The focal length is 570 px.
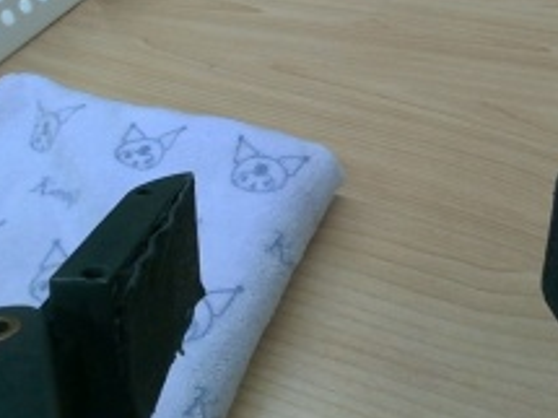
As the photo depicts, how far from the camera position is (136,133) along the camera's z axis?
0.778 feet

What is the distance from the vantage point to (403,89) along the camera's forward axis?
0.939 ft

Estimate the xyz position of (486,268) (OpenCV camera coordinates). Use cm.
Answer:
(7.9, 2.3, 21.0)

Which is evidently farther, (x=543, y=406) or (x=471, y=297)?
(x=471, y=297)

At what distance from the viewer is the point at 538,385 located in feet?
0.588

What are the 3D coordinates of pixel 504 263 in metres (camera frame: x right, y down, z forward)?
(0.086, 0.021, 0.211)

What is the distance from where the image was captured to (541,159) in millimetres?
242

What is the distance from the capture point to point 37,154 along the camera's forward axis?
0.248m

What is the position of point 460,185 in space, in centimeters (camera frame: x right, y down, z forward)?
(7.9, -1.0, 23.8)

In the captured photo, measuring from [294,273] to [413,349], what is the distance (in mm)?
54

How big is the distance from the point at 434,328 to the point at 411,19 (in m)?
0.205

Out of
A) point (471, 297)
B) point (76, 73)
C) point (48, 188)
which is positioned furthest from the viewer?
point (76, 73)

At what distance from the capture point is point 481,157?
0.814ft

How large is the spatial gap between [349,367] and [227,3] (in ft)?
0.861

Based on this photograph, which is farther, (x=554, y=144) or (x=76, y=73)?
(x=76, y=73)

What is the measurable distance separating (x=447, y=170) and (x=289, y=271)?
9.4 cm

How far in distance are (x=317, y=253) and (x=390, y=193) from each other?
4.3 centimetres

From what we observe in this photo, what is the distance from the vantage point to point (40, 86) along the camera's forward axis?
26.4 centimetres

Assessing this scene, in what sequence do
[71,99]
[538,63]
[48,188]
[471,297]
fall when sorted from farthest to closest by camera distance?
1. [538,63]
2. [71,99]
3. [48,188]
4. [471,297]

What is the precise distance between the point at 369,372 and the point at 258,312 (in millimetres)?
43

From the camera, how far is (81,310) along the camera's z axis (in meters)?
0.069

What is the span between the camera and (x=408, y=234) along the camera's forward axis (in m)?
0.225
